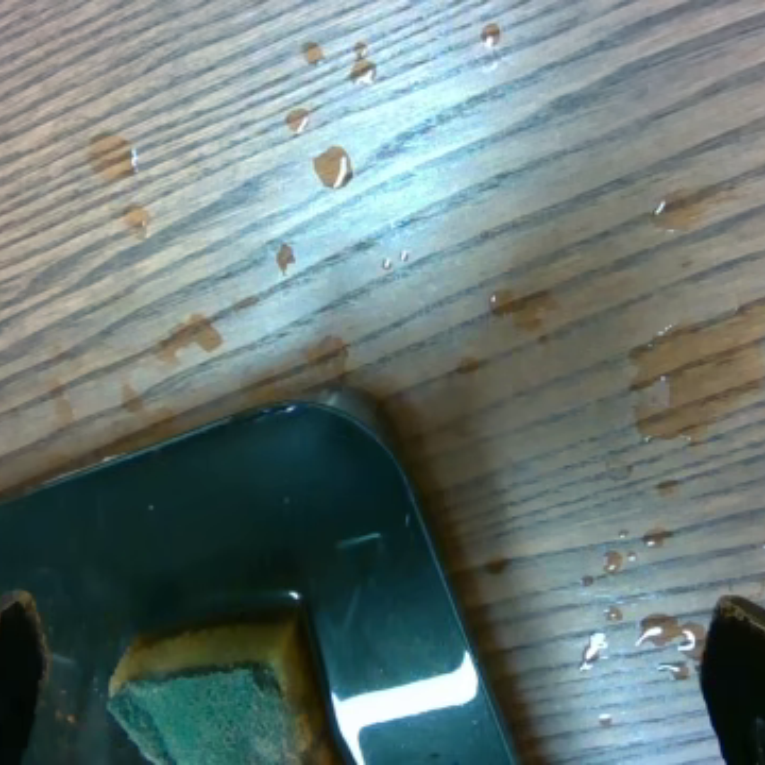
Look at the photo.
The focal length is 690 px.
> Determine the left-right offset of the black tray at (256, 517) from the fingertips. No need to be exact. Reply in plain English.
To be in line with the black tray at (256, 517), the fingertips should slide 3 cm left.
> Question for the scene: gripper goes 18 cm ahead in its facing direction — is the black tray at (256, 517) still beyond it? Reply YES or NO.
NO.
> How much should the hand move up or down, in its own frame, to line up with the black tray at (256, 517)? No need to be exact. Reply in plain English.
The gripper's vertical error to the black tray at (256, 517), expressed in its own frame, is 5 cm down.
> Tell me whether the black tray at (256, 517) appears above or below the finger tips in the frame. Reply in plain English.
The black tray at (256, 517) appears above the finger tips in the frame.
